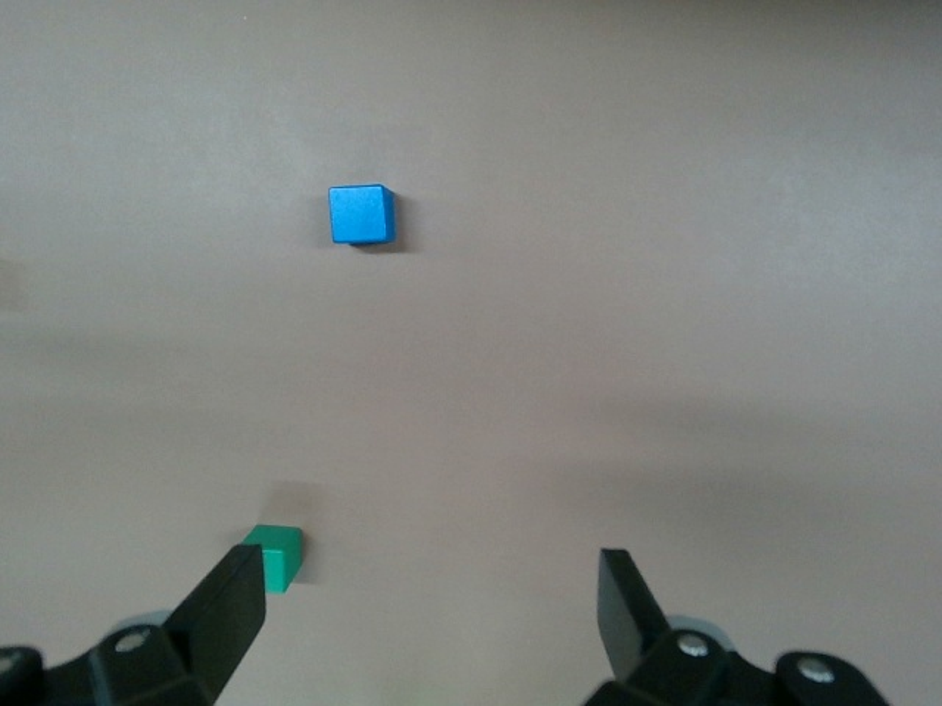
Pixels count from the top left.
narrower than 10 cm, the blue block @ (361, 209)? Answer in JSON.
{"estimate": true}
